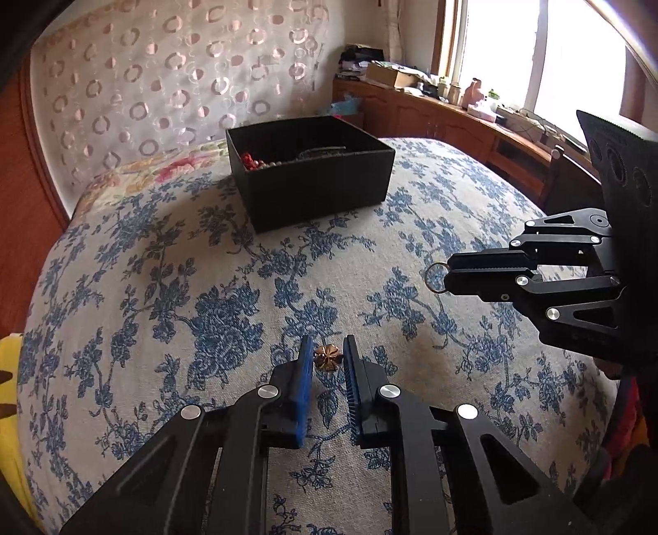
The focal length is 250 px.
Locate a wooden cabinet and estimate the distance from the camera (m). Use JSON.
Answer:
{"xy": [452, 119], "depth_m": 1.075}

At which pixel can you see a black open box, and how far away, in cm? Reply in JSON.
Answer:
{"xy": [313, 181], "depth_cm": 18.1}

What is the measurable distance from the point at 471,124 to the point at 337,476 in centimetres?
148.1

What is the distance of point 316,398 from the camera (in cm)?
12.0

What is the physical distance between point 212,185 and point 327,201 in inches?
5.58

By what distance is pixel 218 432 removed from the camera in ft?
0.205

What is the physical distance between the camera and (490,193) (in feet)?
0.929

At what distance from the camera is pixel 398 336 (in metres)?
0.146

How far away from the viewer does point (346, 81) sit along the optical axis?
1.597m

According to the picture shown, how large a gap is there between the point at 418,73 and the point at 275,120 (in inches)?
68.56

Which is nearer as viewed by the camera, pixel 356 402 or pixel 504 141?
pixel 356 402

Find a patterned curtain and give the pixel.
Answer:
(165,82)

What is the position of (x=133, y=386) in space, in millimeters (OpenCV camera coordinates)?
(-119, 64, 110)

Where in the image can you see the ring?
(435, 278)

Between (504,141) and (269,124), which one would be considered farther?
(504,141)

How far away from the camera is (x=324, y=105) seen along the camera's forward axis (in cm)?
183.1

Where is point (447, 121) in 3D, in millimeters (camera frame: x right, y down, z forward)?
(670, -899, 1110)

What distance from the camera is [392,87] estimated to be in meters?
1.309

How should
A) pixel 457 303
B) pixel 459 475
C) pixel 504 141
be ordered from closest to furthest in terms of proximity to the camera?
pixel 459 475, pixel 457 303, pixel 504 141

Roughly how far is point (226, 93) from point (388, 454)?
2.140 metres

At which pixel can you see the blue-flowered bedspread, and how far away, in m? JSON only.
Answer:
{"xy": [173, 288], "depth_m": 0.158}

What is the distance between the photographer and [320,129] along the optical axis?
0.265 meters
